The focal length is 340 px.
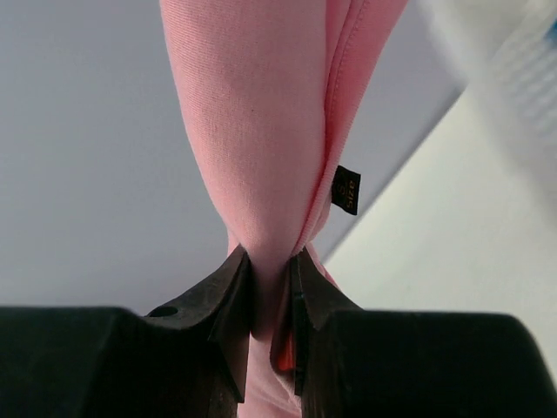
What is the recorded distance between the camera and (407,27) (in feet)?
0.987

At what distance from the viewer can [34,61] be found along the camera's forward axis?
30.4 centimetres

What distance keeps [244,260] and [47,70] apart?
0.319 m

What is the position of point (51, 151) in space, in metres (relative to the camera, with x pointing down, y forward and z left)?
(-0.064, 0.394, 0.273)

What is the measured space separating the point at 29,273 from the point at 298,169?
0.700 metres

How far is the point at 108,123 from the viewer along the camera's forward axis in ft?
1.204

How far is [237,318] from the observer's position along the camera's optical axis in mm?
86

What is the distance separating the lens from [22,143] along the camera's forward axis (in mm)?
381

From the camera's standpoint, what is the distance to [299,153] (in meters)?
0.113

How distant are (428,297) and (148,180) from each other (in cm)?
37.2

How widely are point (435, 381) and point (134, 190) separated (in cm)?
48.6

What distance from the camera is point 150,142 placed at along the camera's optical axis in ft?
1.291

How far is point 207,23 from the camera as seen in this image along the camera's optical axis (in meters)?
0.101

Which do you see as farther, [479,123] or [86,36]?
[479,123]

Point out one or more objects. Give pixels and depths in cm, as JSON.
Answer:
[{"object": "pink t-shirt", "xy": [261, 131], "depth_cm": 10.8}]

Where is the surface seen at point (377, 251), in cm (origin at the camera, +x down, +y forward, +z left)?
(6.4, 49.4, -13.2)

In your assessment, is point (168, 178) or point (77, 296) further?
point (77, 296)

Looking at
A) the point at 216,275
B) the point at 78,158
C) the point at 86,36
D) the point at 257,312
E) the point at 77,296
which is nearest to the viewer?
the point at 216,275
